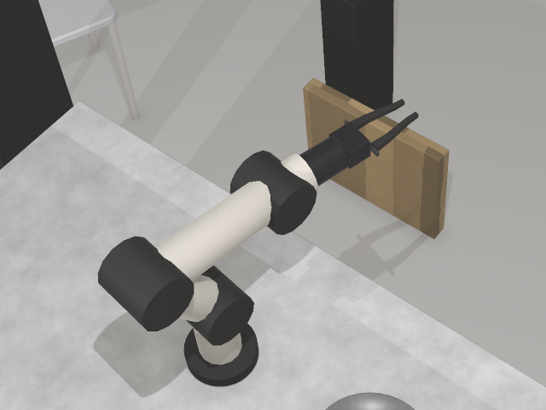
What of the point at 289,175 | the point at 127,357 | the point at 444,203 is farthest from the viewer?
the point at 444,203

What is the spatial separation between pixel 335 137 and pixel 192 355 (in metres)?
0.485

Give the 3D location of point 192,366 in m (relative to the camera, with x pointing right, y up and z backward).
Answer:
(-0.149, -0.298, -2.055)

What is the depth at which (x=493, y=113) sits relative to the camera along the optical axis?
3548mm

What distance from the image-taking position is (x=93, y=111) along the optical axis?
2507mm

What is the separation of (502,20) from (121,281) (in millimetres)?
2416

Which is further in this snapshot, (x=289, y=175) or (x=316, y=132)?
(x=316, y=132)

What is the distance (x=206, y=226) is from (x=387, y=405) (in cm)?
48.1

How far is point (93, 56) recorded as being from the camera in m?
3.846

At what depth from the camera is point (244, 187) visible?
6.334ft

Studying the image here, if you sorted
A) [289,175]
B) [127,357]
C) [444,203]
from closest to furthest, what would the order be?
[289,175], [127,357], [444,203]

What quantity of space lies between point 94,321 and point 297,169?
532 millimetres

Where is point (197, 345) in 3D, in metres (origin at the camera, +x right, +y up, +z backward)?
(-0.141, -0.263, -2.080)

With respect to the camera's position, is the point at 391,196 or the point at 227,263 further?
the point at 391,196

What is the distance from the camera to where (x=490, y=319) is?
309.9 cm

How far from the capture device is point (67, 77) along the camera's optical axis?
3797mm

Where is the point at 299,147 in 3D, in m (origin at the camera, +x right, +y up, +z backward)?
(0.083, 0.183, -3.528)

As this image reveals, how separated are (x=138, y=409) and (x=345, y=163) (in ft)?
1.938

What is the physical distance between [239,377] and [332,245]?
127.7 centimetres

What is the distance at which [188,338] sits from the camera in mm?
2091

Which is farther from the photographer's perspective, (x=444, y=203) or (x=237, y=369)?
(x=444, y=203)

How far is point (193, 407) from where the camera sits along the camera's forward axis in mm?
2042

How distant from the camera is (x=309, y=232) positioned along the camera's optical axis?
332.5 cm
